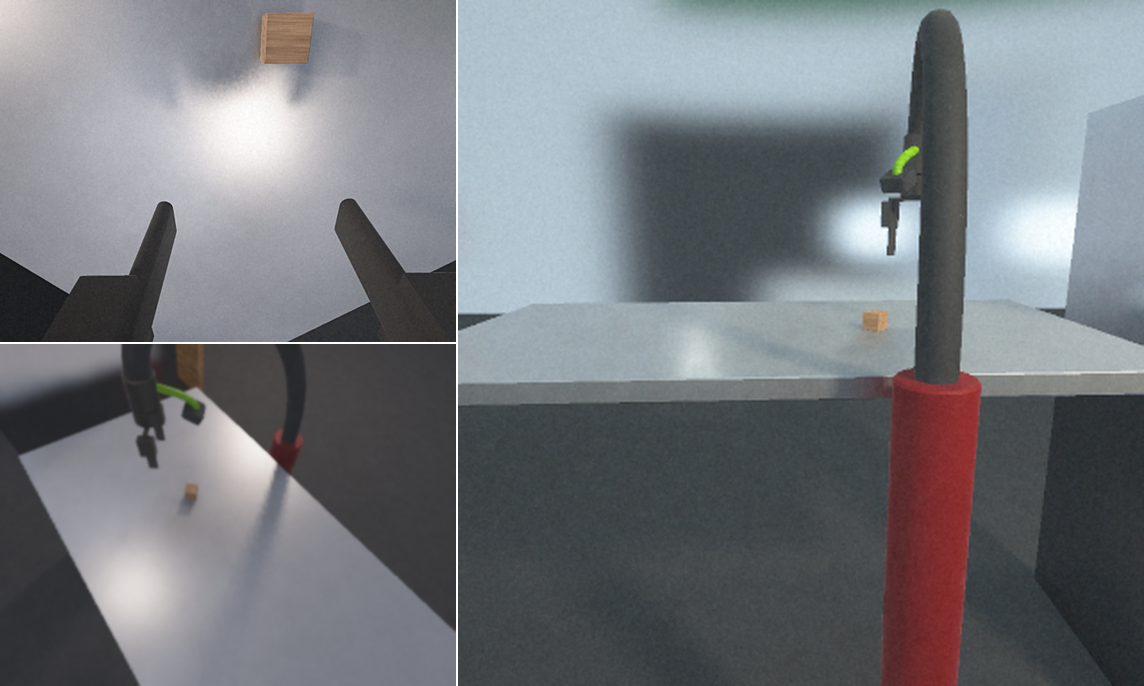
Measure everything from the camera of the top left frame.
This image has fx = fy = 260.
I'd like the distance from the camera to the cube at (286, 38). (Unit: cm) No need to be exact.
17 centimeters
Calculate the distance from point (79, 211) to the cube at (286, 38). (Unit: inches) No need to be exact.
10 inches
